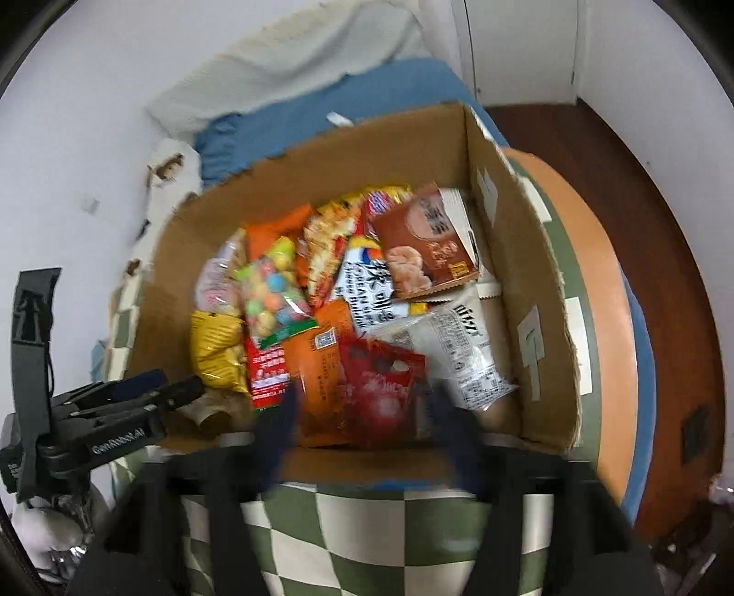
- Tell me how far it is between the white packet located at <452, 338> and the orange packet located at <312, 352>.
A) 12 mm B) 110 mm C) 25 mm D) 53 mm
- B
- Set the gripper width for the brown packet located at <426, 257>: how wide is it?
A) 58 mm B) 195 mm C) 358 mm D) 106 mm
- A
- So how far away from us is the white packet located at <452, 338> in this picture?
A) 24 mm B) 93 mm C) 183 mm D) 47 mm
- C
